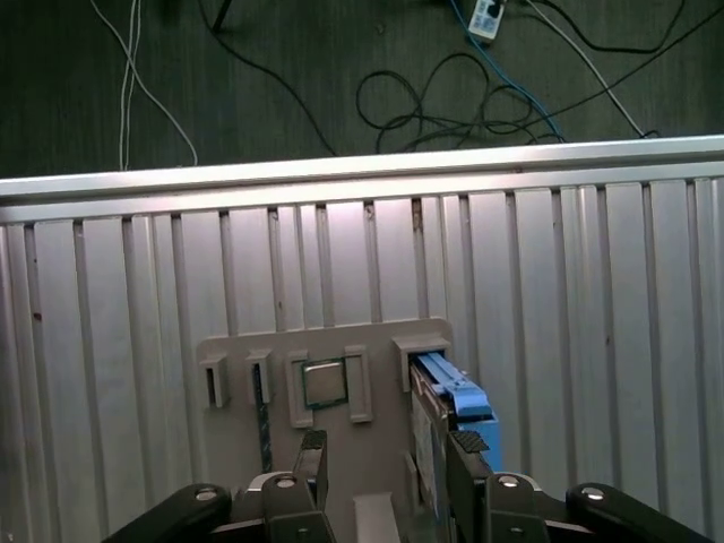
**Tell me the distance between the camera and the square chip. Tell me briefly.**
I'd estimate 358 mm.

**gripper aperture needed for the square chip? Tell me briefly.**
About 33 mm across.

